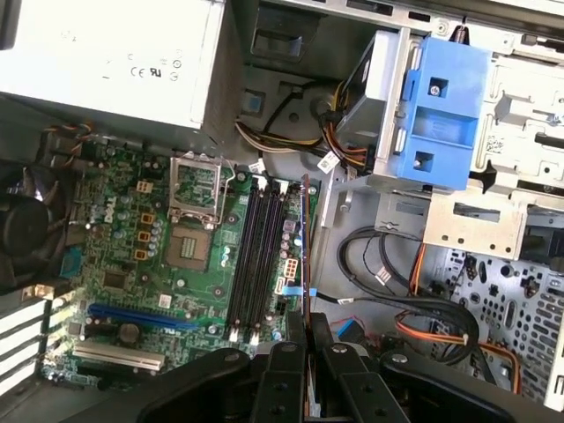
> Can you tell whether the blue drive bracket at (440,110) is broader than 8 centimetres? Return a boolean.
false
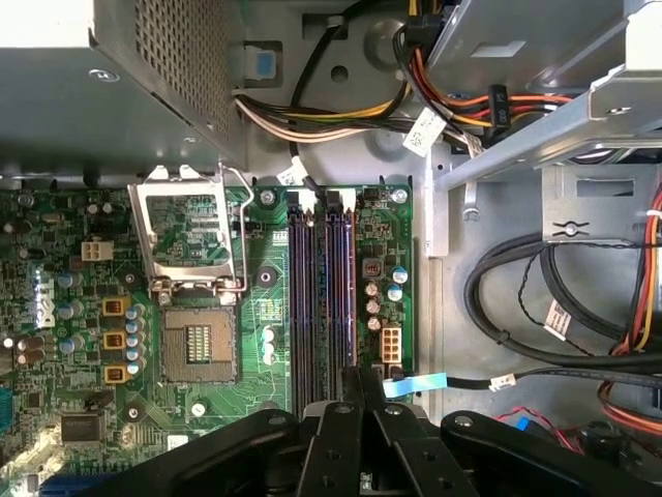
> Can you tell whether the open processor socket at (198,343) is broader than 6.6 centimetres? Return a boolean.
false
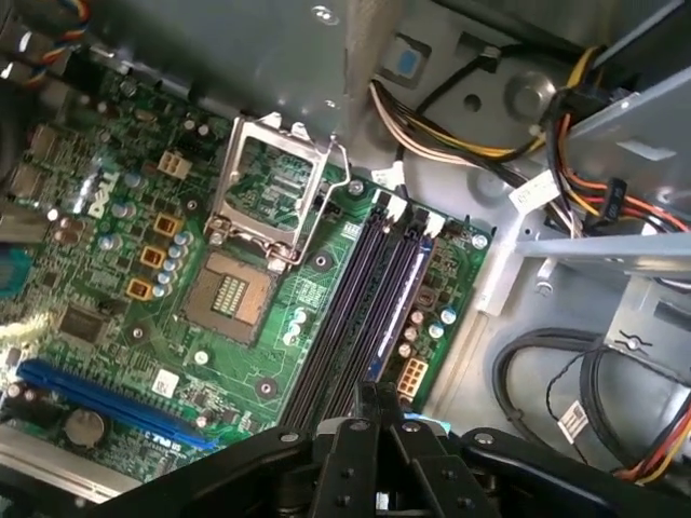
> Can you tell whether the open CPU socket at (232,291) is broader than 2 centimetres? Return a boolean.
true
